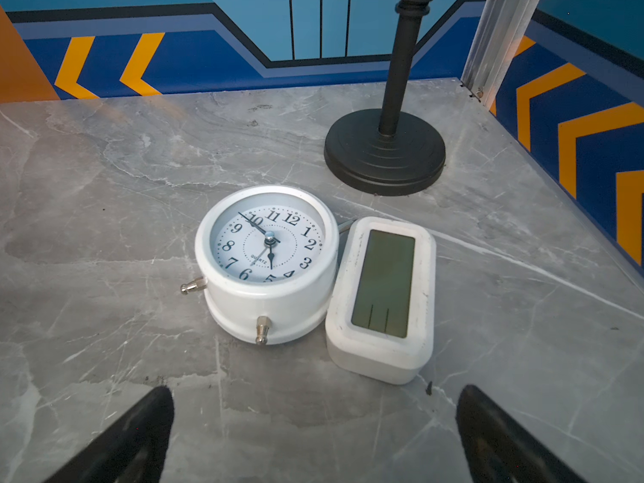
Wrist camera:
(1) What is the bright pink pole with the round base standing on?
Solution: The pole is black rather than pink, and it stands on a grey marbled surface.
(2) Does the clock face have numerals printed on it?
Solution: Yes, the clock face has numerals printed around it.
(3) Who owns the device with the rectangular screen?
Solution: The photo can't show who owns that device, so I can't tell.
(4) What depth would a depth sensor at the camera report for pixel (181, 16) (cm)?
Solution: 33.6 cm
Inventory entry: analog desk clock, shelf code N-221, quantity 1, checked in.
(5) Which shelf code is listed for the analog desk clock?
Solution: N-221
